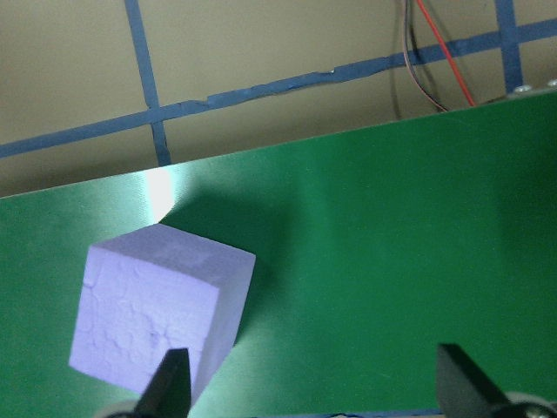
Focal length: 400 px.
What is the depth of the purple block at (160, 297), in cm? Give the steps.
Actual size ≈ 8.1 cm
Opposite edges: (136, 393), (178, 230)
Size in pixels = √((178 − 136)² + (393 − 230)²) = 168 px
Depth = focal length × actual size ÷ size in pixels = 400 × 8.1 ÷ 168 = 19.3 cm
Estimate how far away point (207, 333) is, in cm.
17.5
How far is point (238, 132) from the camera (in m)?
0.281
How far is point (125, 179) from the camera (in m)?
0.225
